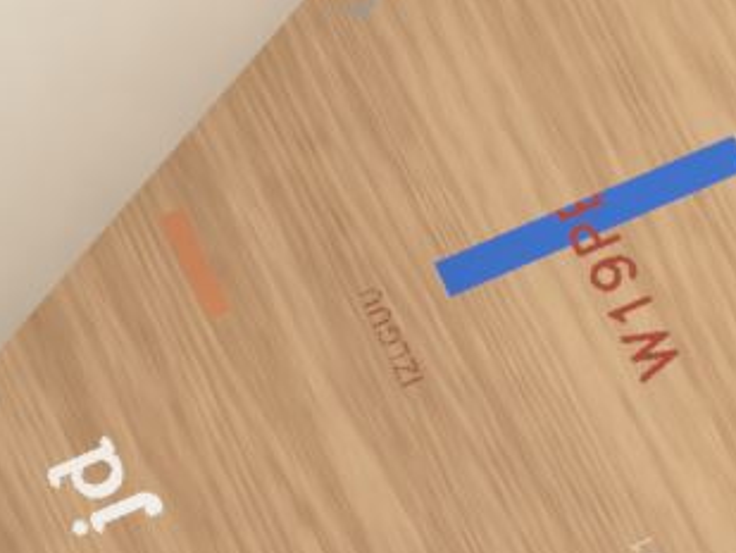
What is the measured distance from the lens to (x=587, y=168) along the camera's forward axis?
3.102ft

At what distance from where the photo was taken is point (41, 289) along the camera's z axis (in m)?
0.896

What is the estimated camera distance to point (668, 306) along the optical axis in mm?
936

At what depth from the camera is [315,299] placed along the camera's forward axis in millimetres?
922
